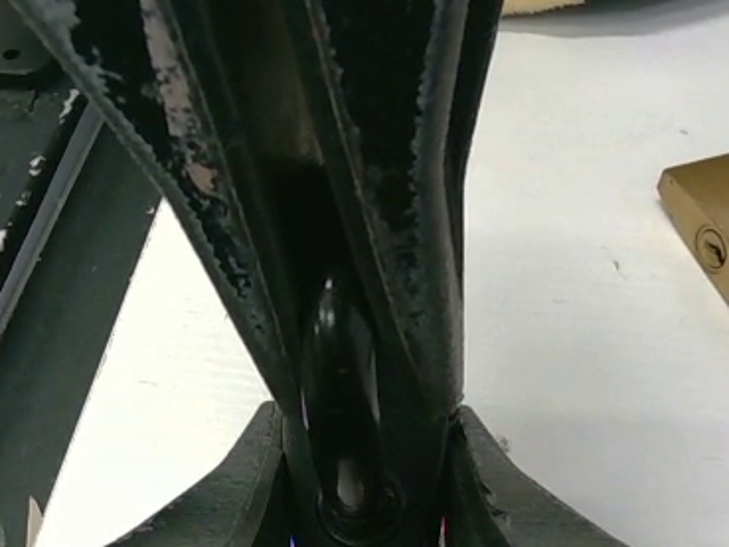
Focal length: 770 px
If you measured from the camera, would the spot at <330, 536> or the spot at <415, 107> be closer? spot at <415, 107>
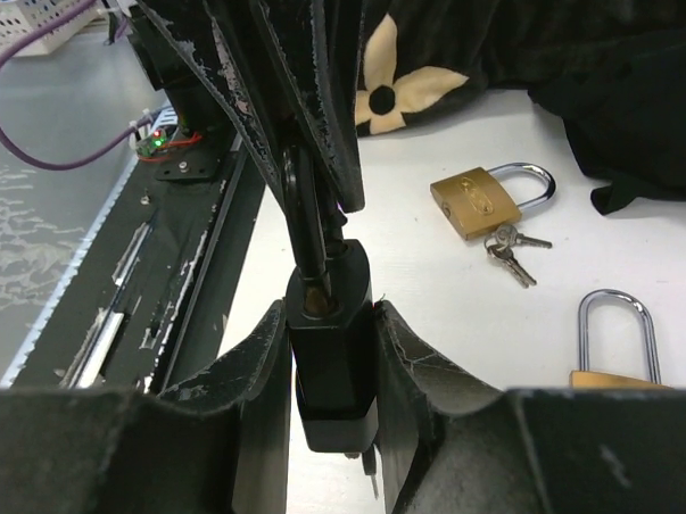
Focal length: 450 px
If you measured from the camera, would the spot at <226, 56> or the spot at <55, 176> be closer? spot at <226, 56>
